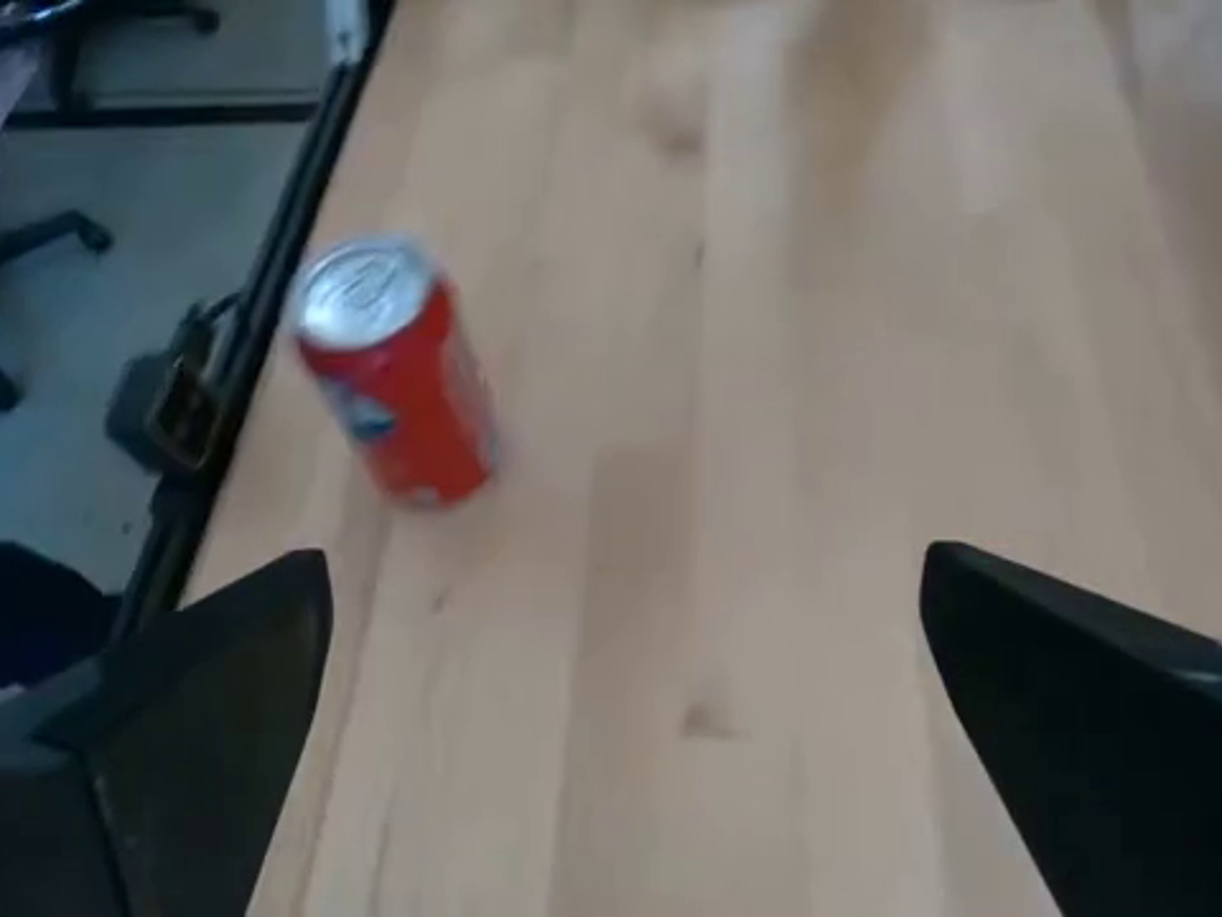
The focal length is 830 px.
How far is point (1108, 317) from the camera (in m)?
0.404
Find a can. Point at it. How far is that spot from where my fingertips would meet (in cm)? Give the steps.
Where the fingertips would meet: at (628, 599), depth ~ 10.9 cm
Can: at (388, 357), depth ~ 29.8 cm
Forward = object depth - fingertip depth = 29.8 - 10.9 = 18.9 cm
Right of the fingertips ~ -6.8 cm
Down from the fingertips ~ -5.5 cm
Straight-line distance = sqrt(forward**2 + right**2 + down**2) = sqrt(18.9**2 + (-6.8)**2 + (-5.5)**2) = 20.8 cm
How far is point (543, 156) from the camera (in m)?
0.512
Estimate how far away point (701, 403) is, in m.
0.407
